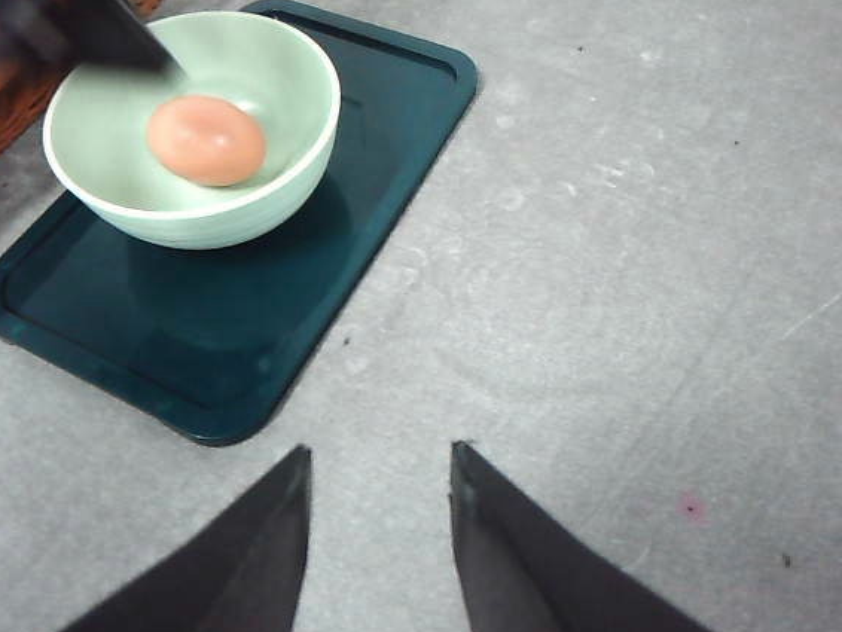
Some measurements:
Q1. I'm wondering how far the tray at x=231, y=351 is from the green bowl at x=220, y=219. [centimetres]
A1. Estimated: 6.3 centimetres.

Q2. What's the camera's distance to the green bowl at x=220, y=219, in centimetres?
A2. Roughly 28.0 centimetres from the viewpoint.

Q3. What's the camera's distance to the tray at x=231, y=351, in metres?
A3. The depth is 0.306 metres.

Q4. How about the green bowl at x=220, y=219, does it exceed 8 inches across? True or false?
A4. false

